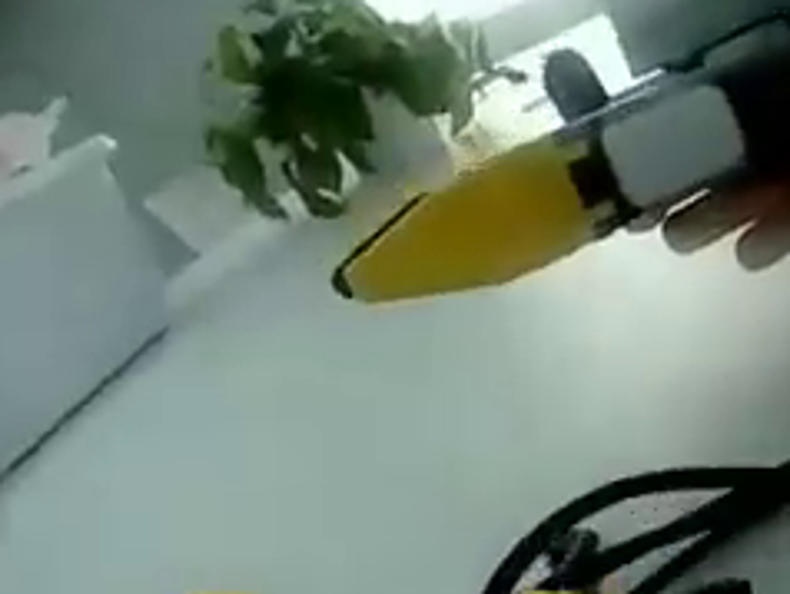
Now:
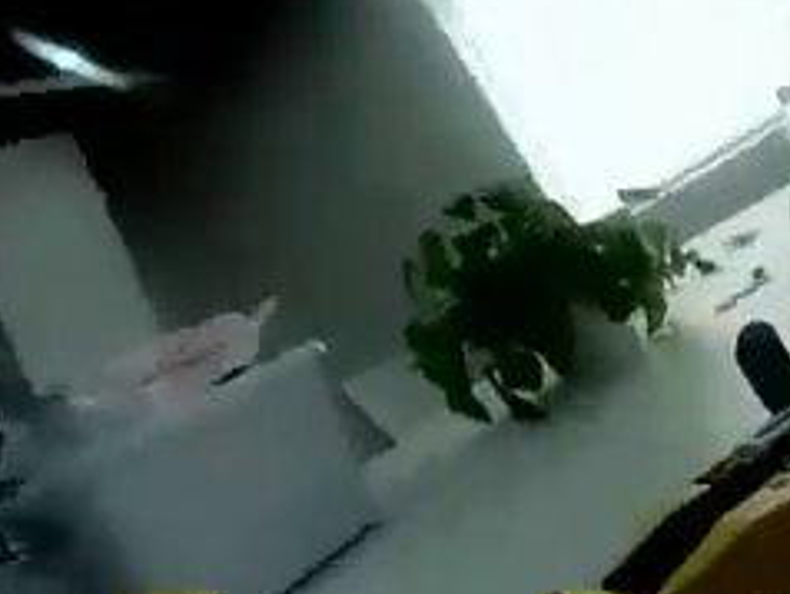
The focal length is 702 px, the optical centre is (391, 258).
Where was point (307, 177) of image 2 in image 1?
out of view
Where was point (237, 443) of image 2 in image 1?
[27, 244]
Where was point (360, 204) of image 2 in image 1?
[167, 24]
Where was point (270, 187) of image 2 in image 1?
[77, 11]
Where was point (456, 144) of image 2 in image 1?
out of view
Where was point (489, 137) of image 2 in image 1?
out of view
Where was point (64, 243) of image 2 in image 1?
out of view
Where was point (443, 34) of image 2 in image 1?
out of view
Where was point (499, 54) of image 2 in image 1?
out of view
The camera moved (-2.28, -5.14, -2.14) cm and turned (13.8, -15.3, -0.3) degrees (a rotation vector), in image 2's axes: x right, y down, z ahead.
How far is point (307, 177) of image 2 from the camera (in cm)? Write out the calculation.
Same point in image 1: out of view, so can't triangulate
Estimated depth ≈ 327.2 cm
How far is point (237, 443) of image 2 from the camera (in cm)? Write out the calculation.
Same point in image 1: (27, 244)
Lens distortion: too large to triangulate
Estimated depth ≈ 74.3 cm
